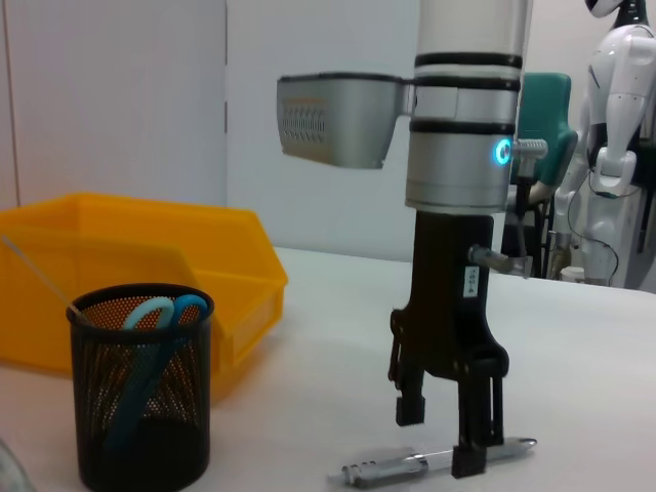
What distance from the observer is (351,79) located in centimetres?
29.5

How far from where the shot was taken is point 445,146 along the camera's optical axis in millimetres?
294

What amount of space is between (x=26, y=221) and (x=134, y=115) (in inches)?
7.90

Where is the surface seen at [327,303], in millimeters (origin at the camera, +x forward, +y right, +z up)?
(683, 7, -61)

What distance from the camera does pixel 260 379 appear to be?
0.506 m

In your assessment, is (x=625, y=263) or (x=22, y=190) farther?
(x=625, y=263)

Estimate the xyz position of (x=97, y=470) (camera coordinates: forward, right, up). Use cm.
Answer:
(35.8, -12.7, -12.7)

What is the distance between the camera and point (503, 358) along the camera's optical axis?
31.0 centimetres

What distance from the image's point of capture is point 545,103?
168.7cm

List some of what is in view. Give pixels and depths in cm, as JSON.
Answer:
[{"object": "pen", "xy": [431, 464], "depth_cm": 40.0}]

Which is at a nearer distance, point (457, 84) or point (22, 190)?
point (457, 84)

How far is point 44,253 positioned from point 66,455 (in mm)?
150

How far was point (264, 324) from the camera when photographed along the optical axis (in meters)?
0.525

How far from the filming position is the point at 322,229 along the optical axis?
2.949 feet

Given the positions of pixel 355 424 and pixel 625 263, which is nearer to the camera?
pixel 355 424

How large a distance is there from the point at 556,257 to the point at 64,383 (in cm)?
220.1

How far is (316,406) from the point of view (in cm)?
47.0
